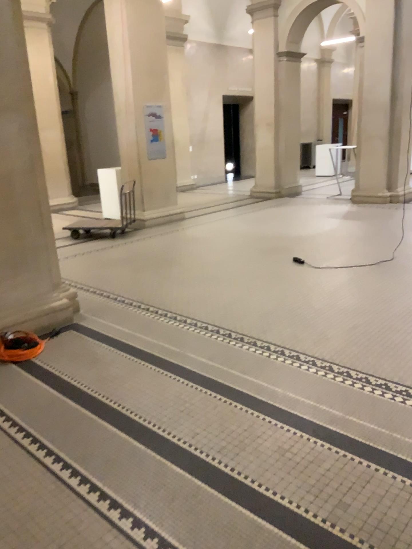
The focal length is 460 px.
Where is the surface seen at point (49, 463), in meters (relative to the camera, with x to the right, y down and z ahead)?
(-0.78, 0.97, 2.30)

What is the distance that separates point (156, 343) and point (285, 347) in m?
0.99

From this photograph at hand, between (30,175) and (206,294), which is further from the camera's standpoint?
(206,294)

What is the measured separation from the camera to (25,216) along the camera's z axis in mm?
3766

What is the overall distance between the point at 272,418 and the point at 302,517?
0.69 metres

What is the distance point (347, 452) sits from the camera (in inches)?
89.0

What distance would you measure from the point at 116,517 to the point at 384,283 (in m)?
3.57

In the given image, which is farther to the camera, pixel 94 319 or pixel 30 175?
pixel 94 319

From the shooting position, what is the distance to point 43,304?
3.91 metres

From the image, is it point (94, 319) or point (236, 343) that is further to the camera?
point (94, 319)

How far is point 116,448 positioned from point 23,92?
2.77 metres

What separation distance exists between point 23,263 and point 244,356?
1.97 metres

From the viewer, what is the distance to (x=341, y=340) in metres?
3.45

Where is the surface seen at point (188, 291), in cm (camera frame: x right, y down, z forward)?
(-16, 23, 466)

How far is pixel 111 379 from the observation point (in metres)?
3.07

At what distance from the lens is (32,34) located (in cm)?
456

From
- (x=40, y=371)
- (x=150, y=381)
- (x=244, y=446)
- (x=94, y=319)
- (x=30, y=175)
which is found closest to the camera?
(x=244, y=446)

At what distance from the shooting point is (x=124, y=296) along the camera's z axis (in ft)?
15.2

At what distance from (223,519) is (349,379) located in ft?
4.45

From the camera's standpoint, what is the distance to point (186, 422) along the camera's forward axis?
2559mm

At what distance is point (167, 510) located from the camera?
1961 mm

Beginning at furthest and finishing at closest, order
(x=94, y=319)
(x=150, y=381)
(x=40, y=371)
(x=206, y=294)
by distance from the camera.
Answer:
1. (x=206, y=294)
2. (x=94, y=319)
3. (x=40, y=371)
4. (x=150, y=381)

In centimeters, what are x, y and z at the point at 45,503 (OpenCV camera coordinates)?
(-71, 104, 204)
